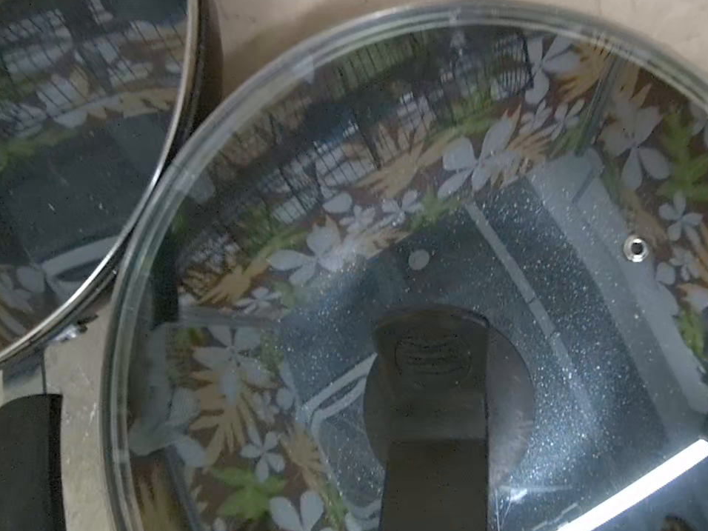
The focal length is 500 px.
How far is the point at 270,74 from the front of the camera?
0.23 meters

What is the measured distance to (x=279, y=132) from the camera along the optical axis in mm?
248

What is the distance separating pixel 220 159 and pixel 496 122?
0.13 meters

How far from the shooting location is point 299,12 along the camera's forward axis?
1.092ft

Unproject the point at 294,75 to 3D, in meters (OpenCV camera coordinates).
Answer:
(-0.024, -0.079, 0.232)

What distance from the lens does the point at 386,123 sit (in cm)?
25.4

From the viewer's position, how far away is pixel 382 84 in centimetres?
24.0

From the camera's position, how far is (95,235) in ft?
0.86

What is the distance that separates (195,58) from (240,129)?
0.04 meters

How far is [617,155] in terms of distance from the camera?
22.5cm

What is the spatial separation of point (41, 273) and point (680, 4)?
1.183ft

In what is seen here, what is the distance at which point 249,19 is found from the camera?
343 mm

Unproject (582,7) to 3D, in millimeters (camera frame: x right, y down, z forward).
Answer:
(135, -144, 274)

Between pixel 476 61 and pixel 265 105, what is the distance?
0.319ft

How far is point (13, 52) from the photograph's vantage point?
0.29 m

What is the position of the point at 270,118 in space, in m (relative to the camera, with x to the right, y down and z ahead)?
(-0.035, -0.063, 0.242)
